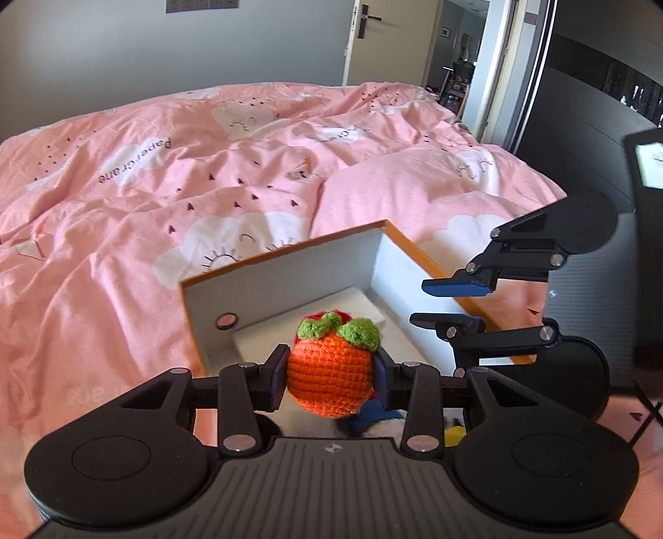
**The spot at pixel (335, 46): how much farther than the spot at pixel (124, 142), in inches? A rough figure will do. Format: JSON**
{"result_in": 31}

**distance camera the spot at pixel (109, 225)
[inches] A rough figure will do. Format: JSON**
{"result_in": 13}

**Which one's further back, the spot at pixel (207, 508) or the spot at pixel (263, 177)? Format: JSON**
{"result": "spot at pixel (263, 177)"}

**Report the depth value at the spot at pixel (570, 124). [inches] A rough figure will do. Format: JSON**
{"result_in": 48}

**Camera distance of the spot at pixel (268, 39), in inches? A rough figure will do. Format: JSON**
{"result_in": 45}

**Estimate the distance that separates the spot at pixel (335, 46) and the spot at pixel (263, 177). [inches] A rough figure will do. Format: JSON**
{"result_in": 49}

